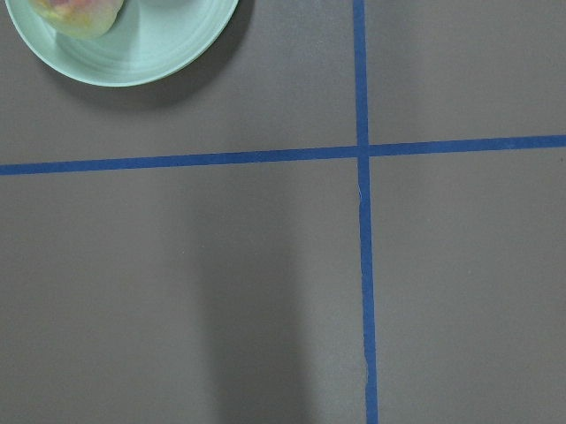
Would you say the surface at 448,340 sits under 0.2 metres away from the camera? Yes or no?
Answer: no
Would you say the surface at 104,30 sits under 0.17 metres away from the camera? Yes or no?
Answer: no
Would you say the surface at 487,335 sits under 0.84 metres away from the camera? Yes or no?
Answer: yes
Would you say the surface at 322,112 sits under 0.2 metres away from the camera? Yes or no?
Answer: no
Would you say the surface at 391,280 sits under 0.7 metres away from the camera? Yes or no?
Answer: yes
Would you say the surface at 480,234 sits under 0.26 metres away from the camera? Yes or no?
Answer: no
